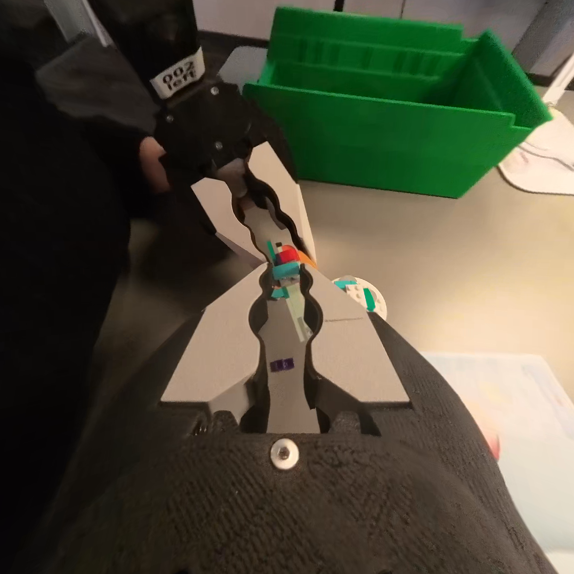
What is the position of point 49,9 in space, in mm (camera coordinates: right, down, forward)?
(-1908, -2232, 1937)

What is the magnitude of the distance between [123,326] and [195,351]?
17.8 centimetres

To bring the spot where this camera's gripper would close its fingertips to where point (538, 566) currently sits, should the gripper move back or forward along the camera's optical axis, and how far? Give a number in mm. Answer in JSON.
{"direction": "back", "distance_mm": 114}

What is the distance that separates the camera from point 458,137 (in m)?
0.24

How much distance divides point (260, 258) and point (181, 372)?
120 millimetres

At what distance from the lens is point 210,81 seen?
182 millimetres

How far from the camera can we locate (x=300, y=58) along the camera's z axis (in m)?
0.36

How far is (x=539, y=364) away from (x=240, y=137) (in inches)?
12.56

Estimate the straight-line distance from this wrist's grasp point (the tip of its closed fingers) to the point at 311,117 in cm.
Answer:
17.8

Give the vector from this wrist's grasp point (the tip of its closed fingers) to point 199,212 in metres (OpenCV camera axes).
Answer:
(-0.066, -0.043, 0.029)

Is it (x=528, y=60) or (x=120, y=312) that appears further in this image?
(x=528, y=60)

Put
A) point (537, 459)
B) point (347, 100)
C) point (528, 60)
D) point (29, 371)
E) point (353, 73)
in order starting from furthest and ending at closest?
point (528, 60), point (353, 73), point (347, 100), point (537, 459), point (29, 371)

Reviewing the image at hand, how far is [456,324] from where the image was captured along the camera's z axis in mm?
230

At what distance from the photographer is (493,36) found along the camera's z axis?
301 millimetres

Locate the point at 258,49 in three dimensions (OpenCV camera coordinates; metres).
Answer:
(-0.058, -0.480, 0.488)

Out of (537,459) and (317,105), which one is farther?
(317,105)

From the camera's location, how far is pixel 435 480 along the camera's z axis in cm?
4.6

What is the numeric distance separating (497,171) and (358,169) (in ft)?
0.72

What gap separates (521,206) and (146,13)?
41.8cm

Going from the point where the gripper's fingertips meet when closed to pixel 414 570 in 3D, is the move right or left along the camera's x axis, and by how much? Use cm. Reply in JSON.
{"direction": "right", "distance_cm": 2.0}

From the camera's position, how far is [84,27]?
218.6 cm

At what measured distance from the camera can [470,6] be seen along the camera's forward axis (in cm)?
176.3

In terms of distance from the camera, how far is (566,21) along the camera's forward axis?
151.1cm

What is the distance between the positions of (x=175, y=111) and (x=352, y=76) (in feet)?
1.05

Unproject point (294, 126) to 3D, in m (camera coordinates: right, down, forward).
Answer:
(0.008, -0.166, 0.250)

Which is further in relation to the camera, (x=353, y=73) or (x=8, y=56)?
(x=353, y=73)

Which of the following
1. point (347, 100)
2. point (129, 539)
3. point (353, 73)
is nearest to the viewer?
point (129, 539)
